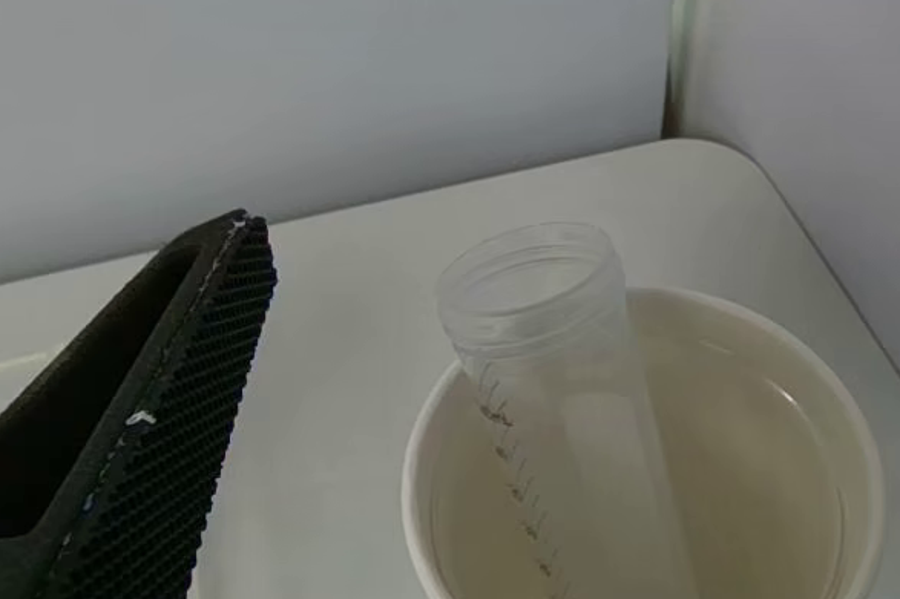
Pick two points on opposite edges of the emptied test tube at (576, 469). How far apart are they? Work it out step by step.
Real size: about 2.7 cm
Edge pixels: (506, 487), (661, 448)
Size in the image = sqrt((661 - 506)^2 + (487 - 448)^2) = 160 px
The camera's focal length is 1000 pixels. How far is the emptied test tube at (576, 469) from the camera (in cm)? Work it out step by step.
Distance = focal length * real size / size in the image = 1000 * 2.7 / 160 = 16.9 cm
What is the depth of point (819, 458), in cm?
16.8
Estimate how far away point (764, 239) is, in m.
0.322
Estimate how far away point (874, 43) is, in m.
0.253
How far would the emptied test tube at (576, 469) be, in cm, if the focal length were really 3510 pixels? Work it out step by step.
Distance = focal length * real size / size in the image = 3510 * 2.7 / 160 = 59.2 cm
